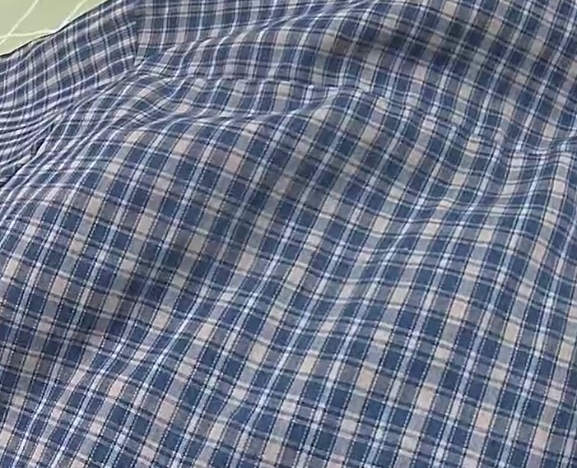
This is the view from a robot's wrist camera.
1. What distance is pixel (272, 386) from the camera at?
16.9 centimeters.
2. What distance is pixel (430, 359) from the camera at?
16.2 centimeters.
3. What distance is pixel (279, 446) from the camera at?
15.8 centimeters.
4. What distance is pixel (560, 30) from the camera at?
20.2 centimeters.
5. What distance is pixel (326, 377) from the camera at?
16.6 centimeters.
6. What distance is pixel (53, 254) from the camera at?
18.7 centimeters.
